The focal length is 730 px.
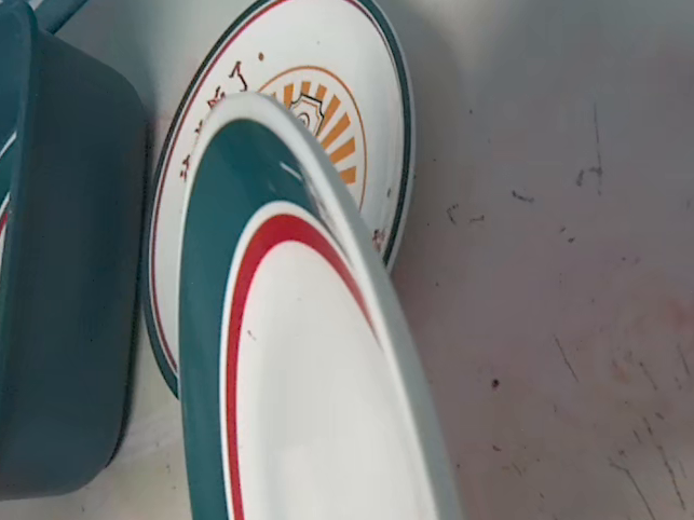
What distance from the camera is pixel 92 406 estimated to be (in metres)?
0.387

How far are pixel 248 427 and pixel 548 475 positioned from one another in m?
0.091

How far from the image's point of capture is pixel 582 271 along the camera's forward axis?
221 millimetres

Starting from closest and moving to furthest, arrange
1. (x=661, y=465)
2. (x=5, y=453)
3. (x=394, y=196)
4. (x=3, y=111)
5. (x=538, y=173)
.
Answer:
(x=661, y=465) → (x=538, y=173) → (x=394, y=196) → (x=5, y=453) → (x=3, y=111)

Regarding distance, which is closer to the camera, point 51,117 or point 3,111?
point 51,117

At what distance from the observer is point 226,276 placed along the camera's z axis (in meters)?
0.199

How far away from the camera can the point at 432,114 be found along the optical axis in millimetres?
287

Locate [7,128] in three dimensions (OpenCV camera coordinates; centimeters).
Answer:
(-22.1, -7.7, 55.2)

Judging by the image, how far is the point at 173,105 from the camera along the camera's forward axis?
0.442m

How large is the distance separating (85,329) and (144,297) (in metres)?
0.032

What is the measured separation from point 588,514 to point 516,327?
0.062 m

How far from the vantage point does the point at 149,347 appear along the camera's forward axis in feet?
1.340

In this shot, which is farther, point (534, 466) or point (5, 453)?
point (5, 453)

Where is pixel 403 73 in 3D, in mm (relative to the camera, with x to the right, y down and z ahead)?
(23, -62, 276)

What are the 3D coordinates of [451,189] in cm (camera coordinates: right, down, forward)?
(4.0, -2.3, 27.1)

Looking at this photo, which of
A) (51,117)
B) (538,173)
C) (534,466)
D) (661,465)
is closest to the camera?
(661,465)

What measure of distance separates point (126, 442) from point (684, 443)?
1.007 feet

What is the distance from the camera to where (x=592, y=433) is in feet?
0.676

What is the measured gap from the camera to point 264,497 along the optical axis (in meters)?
0.203

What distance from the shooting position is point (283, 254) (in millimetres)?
179

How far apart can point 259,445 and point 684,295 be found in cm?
12.6

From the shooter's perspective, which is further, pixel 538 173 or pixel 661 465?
pixel 538 173

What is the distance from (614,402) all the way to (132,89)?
13.33 inches
